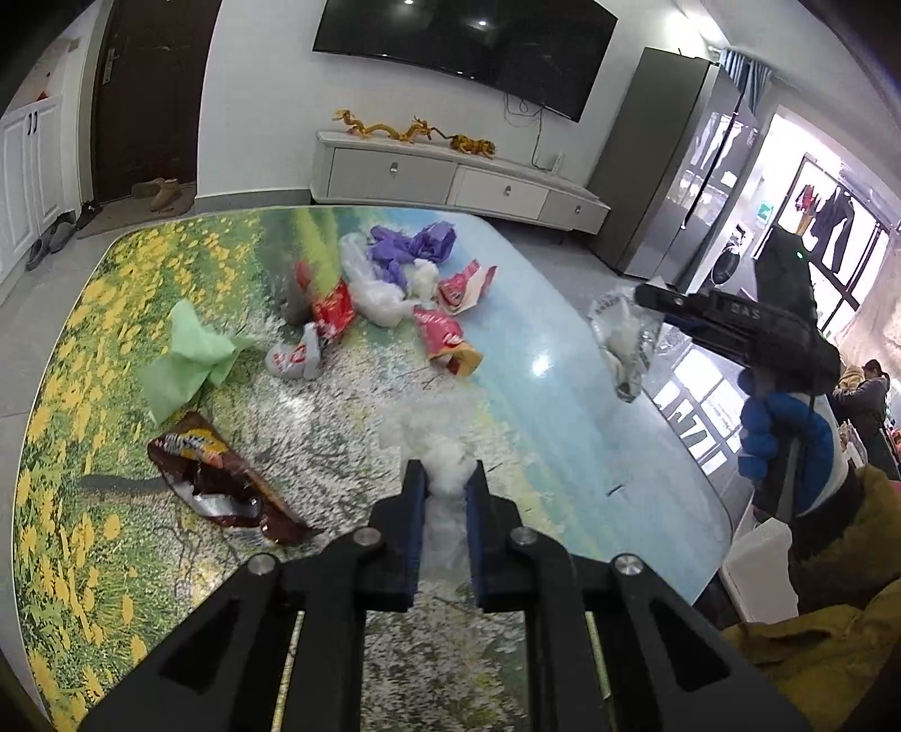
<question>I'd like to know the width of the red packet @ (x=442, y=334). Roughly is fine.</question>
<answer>About 3 cm across.</answer>
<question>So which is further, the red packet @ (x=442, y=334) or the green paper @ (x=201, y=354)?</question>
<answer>The red packet, by depth.</answer>
